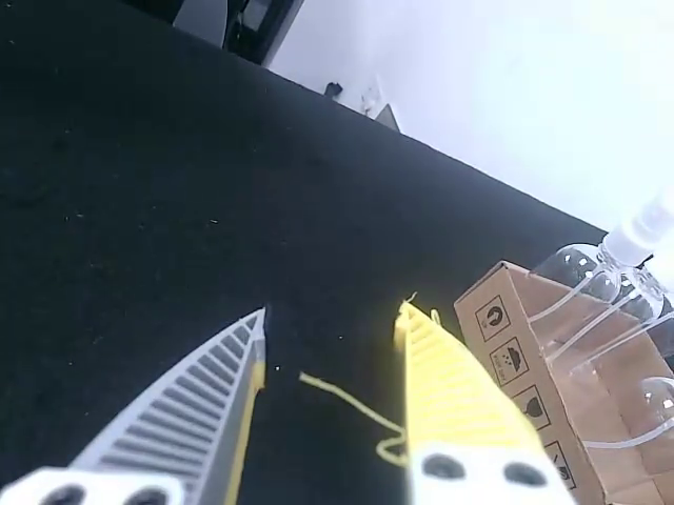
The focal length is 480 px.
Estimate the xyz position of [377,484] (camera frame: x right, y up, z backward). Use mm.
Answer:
(25, -110, -221)

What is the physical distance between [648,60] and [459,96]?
45.5 centimetres

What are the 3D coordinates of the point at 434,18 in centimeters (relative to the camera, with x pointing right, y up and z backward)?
(30.9, 64.1, -134.4)

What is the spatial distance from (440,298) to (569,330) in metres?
0.087

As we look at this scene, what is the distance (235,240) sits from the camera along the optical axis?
0.270 meters

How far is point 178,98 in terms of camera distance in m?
0.323

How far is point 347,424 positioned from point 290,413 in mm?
31

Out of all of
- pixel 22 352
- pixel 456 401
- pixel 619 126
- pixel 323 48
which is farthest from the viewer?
pixel 323 48

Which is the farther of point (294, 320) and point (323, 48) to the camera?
point (323, 48)

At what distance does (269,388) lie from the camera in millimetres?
223

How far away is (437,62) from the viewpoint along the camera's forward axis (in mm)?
1289

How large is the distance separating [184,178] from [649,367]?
358 mm

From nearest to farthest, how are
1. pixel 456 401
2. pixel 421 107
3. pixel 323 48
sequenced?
pixel 456 401
pixel 421 107
pixel 323 48

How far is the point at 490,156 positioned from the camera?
104.6cm

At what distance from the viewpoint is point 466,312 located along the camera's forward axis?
0.327 m

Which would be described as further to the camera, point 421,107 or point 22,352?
point 421,107

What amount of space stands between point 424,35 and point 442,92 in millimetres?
238

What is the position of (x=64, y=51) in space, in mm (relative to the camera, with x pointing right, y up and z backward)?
(-159, 120, -293)

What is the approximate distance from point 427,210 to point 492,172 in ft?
2.252

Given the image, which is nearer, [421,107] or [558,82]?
[558,82]

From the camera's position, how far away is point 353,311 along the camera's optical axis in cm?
28.5

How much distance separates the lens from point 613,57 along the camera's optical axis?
0.827 meters

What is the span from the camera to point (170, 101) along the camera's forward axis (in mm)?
317
